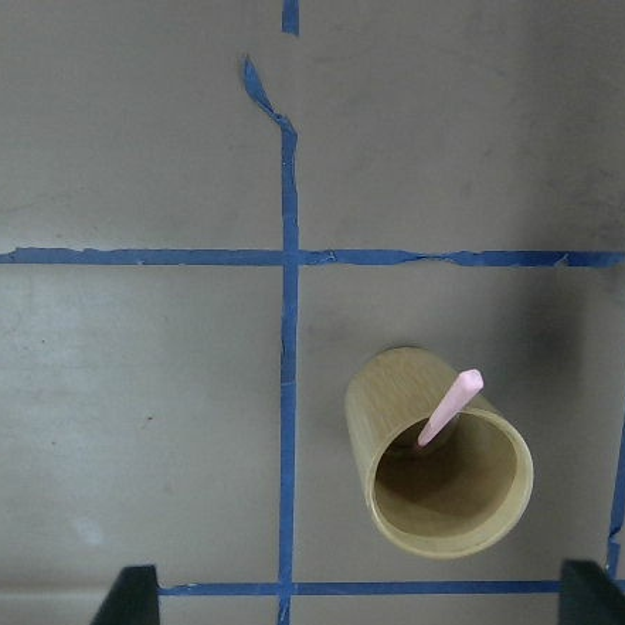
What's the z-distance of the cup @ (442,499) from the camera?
0.379 m
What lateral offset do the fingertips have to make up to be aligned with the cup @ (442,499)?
right: 0.066 m
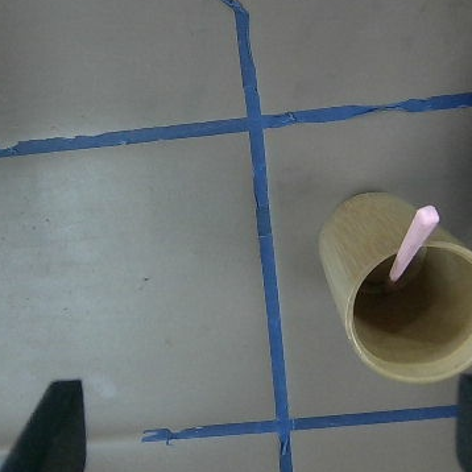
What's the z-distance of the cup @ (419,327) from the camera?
0.383 m
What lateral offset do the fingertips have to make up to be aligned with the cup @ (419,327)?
right: 0.112 m
